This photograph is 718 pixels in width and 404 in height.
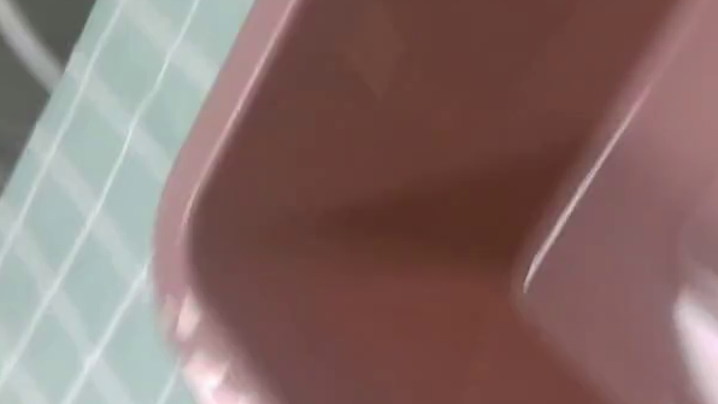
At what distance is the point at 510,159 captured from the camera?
247 millimetres

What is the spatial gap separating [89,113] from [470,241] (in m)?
0.220

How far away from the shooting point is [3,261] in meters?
0.459

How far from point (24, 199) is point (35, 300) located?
4.5 cm

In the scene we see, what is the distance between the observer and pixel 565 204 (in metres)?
0.256

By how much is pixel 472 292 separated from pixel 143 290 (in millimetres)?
160

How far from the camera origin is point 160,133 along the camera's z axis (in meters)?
0.389

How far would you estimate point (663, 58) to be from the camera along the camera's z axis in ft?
0.795

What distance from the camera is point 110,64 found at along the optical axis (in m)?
0.422

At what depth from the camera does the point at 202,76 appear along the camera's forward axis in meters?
0.376

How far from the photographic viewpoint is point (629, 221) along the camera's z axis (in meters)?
0.242

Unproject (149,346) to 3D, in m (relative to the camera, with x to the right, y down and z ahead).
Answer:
(-0.071, 0.049, 0.373)

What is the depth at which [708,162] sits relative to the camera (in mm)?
229

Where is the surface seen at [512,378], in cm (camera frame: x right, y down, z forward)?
(3.3, 3.8, 23.2)

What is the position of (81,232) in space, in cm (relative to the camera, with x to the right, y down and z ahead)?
(-10.5, 1.2, 41.8)

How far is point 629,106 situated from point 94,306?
229mm

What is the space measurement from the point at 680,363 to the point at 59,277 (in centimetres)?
26.9

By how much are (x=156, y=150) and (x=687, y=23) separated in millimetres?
209
